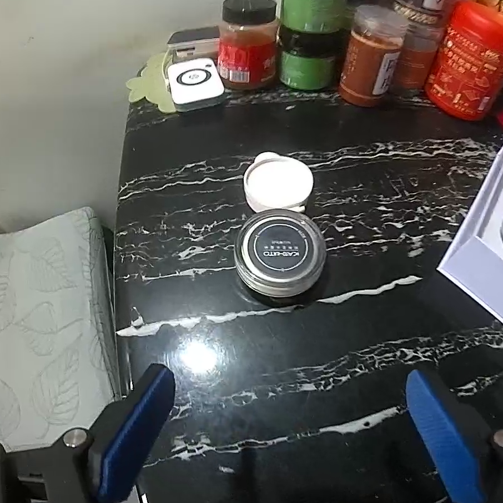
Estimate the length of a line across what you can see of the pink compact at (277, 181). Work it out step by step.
Physical span ≈ 6.1 cm
Opposite edges: (243, 182), (313, 181)
Apparent span = √((313 - 243)² + (182 - 181)²) = 70 px
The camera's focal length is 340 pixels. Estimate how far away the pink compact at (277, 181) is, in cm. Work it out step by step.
Distance = focal length · physical span / apparent span = 340 · 6.1 / 70 = 29.6 cm
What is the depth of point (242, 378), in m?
0.240
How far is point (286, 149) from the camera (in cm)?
34.0
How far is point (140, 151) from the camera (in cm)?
32.6
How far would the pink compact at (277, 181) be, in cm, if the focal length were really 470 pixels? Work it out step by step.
Distance = focal length · physical span / apparent span = 470 · 6.1 / 70 = 41.0 cm
